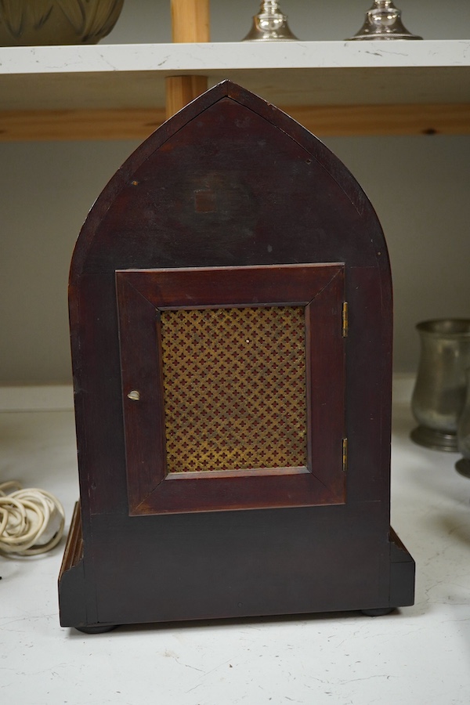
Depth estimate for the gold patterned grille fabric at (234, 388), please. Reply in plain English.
From the lens, the gold patterned grille fabric at (234, 388) is about 981 mm away.
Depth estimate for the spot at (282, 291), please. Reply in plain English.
From the lens, the spot at (282, 291) is about 957 mm away.
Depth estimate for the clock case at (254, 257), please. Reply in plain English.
From the lens, the clock case at (254, 257) is about 952 mm away.
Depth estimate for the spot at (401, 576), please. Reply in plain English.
From the lens, the spot at (401, 576) is about 997 mm away.
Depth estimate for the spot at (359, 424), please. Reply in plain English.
From the lens, the spot at (359, 424) is about 979 mm away.
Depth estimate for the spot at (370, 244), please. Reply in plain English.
From the lens, the spot at (370, 244) is about 953 mm away.
